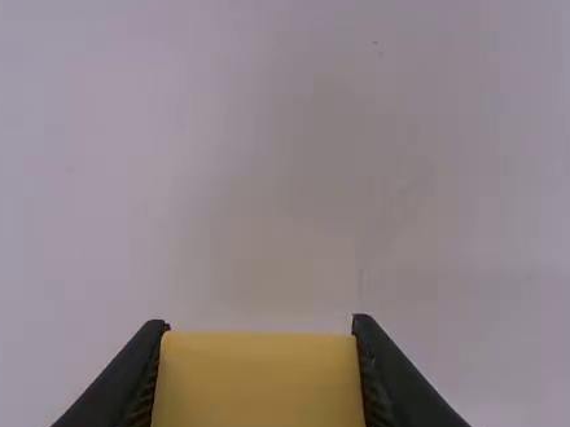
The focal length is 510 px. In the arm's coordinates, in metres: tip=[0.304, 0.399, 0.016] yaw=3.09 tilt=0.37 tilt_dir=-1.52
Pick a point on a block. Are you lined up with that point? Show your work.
Block: at (259, 401)
Spot straight below the gripper: (256, 347)
Offset right in the picture ~ 0.001 m
Offset up in the picture ~ 0.001 m
Picture right, in the arm's axes = (cos(yaw), sin(yaw)) = (cos(3.09), sin(3.09)) = (-0.999, 0.052)
Picture up, in the arm's axes = (-sin(yaw), cos(yaw)) = (-0.052, -0.999)
Move = offset right * picture right + offset up * picture up = 0.001 * (-0.999, 0.052) + 0.001 * (-0.052, -0.999) = (-0.001, -0.001) m
New position = tip + move = (0.304, 0.399) + (-0.001, -0.001) = (0.303, 0.398) m
Length of the move = sqrt((-0.001)**2 + (-0.001)**2) = 0.001 m
Lined up (within 0.02 m)? 0.001 < 0.02, so yes
